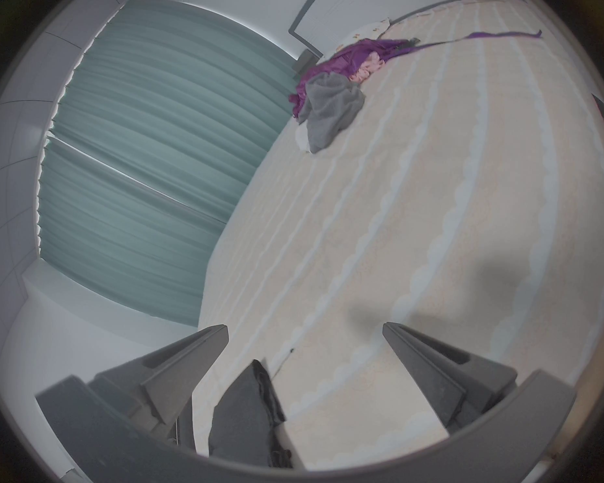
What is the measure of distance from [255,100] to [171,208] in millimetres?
1215

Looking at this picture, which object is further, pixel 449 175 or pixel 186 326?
pixel 186 326

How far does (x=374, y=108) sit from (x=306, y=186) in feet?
0.695

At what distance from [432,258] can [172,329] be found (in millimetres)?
2654

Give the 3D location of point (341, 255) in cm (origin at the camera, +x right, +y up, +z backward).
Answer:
(4.7, -1.6, -19.8)

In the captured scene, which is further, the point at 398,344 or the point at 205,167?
the point at 205,167

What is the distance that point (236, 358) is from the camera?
0.301 meters

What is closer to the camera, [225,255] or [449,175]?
[449,175]

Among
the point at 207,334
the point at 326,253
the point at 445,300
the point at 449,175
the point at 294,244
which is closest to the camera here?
the point at 207,334

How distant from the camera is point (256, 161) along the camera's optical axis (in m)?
1.412

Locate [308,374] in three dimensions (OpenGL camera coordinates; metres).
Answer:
(0.008, -0.150, -0.159)

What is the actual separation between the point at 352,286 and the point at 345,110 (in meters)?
0.339

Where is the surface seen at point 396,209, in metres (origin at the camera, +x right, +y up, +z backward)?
(0.099, 0.034, -0.161)

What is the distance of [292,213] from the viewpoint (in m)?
0.354

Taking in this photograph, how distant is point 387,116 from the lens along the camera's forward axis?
22.0 cm

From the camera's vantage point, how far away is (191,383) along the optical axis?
50 mm

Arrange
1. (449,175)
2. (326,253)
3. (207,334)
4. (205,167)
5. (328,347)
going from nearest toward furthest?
(207,334), (449,175), (328,347), (326,253), (205,167)

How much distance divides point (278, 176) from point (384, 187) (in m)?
0.448

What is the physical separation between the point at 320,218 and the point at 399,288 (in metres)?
0.162

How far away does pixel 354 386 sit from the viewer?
11.7cm

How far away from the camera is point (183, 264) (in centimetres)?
157.3

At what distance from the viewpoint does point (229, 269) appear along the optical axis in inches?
23.52

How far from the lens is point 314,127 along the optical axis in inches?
13.60
